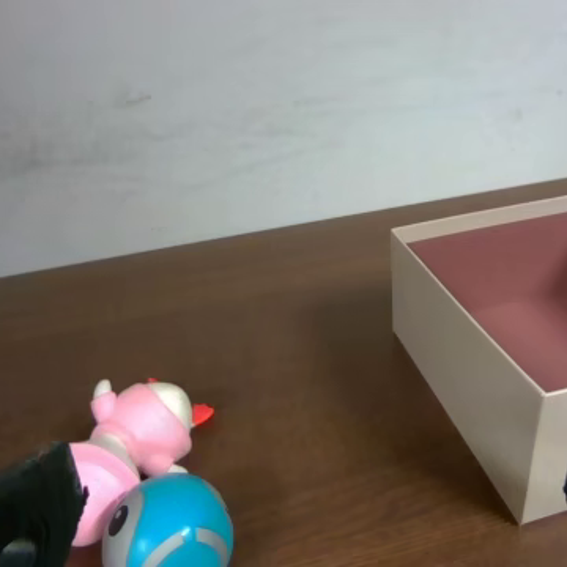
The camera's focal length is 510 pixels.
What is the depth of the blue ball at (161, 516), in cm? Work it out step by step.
Physical size ~ 5.2 cm
Opposite edges: (112, 516), (229, 516)
Apparent size = 229 - 112 = 117 px
Depth = focal length * physical size / apparent size = 510 * 5.2 / 117 = 22.7 cm
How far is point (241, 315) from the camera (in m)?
0.47
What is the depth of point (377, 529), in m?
0.27
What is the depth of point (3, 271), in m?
0.59
